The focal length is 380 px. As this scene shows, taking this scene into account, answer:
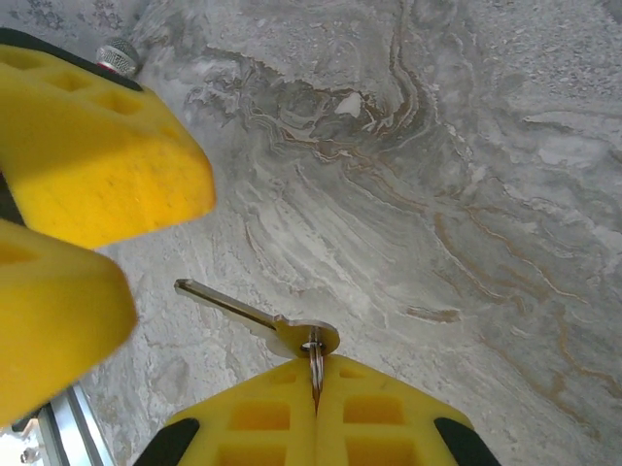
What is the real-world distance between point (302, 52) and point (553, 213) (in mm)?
229

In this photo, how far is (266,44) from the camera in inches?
13.51

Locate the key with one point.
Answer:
[243, 313]

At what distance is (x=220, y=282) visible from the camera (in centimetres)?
26.3

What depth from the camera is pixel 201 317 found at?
0.26m

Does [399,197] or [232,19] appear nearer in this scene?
[399,197]

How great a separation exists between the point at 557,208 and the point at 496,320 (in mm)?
54

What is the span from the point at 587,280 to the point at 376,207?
0.10 m

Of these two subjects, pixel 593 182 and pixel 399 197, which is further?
pixel 399 197

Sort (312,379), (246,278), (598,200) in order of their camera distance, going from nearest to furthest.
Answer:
(312,379) → (598,200) → (246,278)

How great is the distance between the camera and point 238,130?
1.044 ft

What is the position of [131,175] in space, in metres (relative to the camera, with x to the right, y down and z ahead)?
(-0.043, -0.014, 0.090)

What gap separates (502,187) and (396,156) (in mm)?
62

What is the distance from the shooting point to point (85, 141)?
87 millimetres

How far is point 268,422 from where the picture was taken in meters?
0.07

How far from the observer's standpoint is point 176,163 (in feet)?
0.29

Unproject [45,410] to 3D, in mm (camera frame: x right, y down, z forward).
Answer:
(-240, 159, 337)

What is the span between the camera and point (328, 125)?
25.6cm
